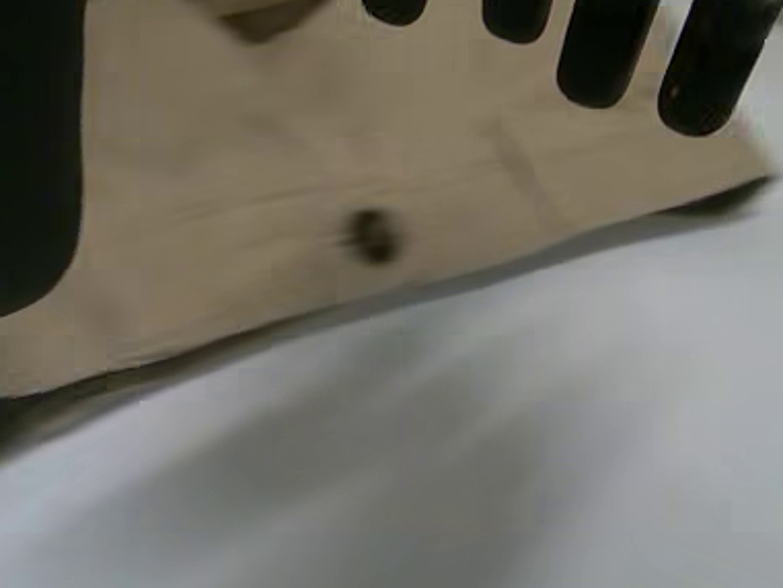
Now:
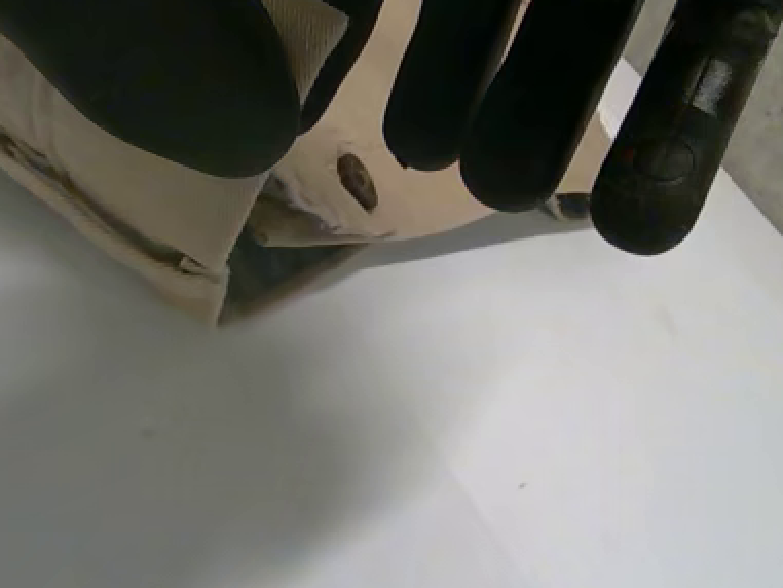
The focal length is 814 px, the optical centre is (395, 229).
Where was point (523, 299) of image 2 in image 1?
[722, 294]
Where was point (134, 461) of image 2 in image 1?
[440, 534]
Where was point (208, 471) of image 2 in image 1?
[499, 528]
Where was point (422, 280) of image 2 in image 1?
[624, 306]
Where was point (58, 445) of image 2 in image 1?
[379, 534]
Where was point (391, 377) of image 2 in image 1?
[624, 404]
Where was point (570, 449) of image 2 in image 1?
out of view
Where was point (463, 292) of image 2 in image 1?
[664, 306]
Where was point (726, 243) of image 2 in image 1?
out of view
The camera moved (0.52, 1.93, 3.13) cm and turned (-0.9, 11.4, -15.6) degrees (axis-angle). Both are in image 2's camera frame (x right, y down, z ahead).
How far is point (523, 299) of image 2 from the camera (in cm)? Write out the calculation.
In image 1: (722, 294)
Lens distortion: small
Without the rotation = (722, 294) rotated by (0.9, -11.4, 15.6) degrees = (522, 338)
Disparity in y = 338 - 299 = 39 px
Pixels from centre = 338 - 229 = 109 px
Depth = (focal length × move down - pixels from centre × move ahead) / disparity = (814 × 1.93 - 109 × 3.13) / 39 = (1571.02 - 341.17) / 39 = 1229.85 / 39 = 31.5 cm
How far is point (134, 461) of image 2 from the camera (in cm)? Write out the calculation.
In image 1: (440, 534)
Lens distortion: small
Without the rotation = (440, 534) rotated by (0.9, -11.4, 15.6) degrees = (196, 504)
Disparity in x = 196 - 134 = 62 px
Pixels from centre = 196 - 395 = -199 px
Depth = (focal length × move right - pixels from centre × move ahead) / disparity = (814 × 0.52 - (-199) × 3.13) / 62 = (423.28 - (-622.87)) / 62 = 1046.15 / 62 = 16.9 cm
